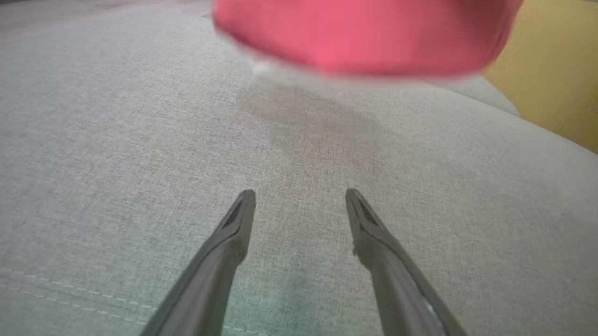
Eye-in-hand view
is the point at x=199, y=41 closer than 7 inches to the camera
no
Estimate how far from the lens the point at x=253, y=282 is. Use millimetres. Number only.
118
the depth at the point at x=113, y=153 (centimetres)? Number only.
14.4
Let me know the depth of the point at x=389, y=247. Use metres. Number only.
0.076
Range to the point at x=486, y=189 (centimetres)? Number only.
20.7
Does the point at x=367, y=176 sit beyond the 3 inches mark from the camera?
yes
